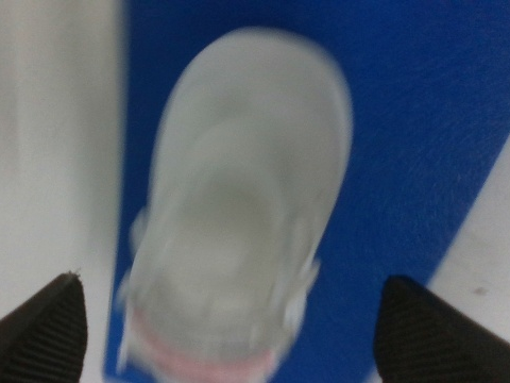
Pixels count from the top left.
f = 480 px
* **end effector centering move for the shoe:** Right by 0.2 inches; up by 0.6 inches
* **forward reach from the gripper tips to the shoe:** 1.6 inches
